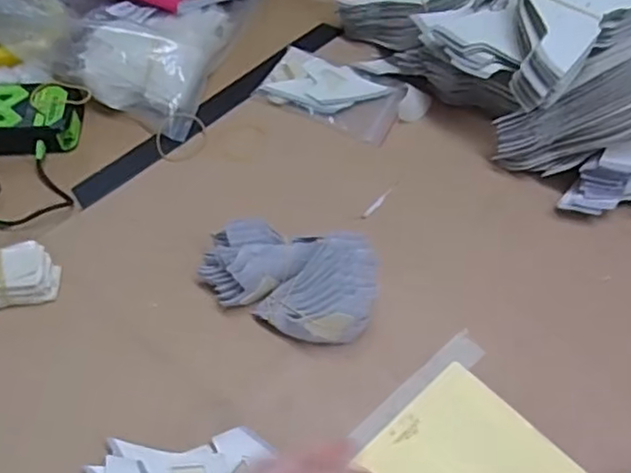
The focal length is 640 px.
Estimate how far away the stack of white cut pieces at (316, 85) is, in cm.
59.9
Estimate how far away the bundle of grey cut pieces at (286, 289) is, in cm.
45.9
